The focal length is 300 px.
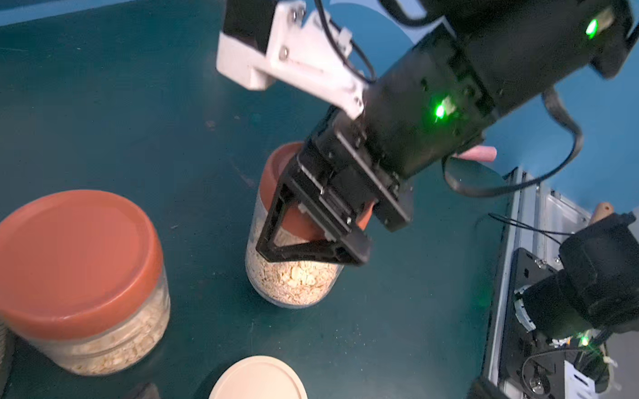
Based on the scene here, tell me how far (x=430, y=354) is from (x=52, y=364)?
323 mm

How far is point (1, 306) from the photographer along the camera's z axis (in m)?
0.13

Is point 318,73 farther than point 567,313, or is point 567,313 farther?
point 567,313

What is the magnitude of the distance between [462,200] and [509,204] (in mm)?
103

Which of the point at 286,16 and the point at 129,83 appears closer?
the point at 286,16

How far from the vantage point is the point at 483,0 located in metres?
0.12

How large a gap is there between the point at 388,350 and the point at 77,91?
0.44m

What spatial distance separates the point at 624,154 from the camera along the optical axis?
1.654ft

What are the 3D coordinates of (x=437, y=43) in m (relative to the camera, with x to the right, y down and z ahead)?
(0.053, -0.066, 0.142)

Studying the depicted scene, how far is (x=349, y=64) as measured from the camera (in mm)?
166

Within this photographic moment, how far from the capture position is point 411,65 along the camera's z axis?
0.491ft

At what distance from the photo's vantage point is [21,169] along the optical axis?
0.936 feet

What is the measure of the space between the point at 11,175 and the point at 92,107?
112 millimetres

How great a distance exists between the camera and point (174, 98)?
403 millimetres

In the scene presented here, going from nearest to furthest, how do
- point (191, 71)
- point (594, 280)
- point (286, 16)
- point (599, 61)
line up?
1. point (599, 61)
2. point (286, 16)
3. point (594, 280)
4. point (191, 71)

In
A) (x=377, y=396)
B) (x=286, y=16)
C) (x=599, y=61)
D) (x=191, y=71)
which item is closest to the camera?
(x=599, y=61)

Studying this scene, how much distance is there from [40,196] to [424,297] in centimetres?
39.8

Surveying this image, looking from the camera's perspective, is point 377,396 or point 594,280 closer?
point 377,396

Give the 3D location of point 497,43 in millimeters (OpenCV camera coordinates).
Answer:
(72, -58, 127)

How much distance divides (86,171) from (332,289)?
0.896 feet

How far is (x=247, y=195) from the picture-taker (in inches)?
13.70

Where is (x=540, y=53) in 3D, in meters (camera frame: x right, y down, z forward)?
(0.085, -0.053, 0.122)

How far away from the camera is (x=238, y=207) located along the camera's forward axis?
335mm
